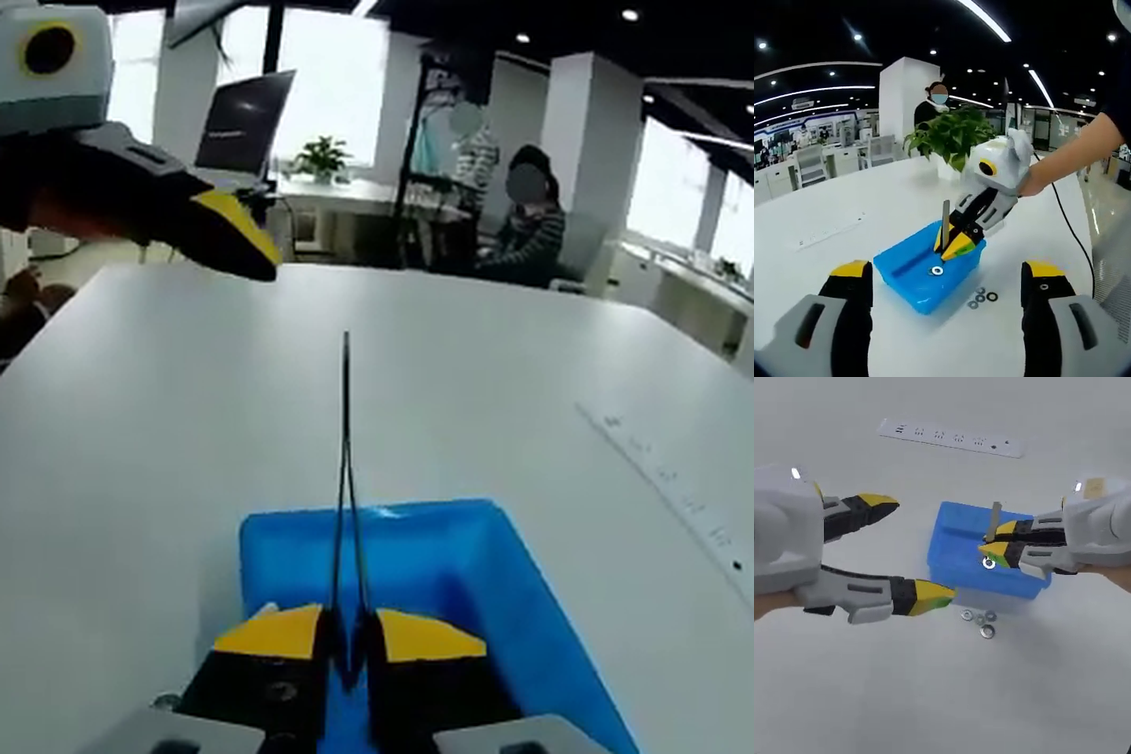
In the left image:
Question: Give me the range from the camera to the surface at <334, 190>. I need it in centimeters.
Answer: around 244.0 centimeters

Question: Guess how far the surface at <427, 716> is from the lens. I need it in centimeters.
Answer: around 6.0 centimeters

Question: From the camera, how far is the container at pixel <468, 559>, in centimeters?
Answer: around 21.0 centimeters

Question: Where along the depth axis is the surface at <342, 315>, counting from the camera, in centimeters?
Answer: around 55.3 centimeters

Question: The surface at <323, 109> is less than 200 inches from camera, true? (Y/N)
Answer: Y

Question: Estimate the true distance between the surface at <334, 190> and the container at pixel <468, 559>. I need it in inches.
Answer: around 99.9 inches

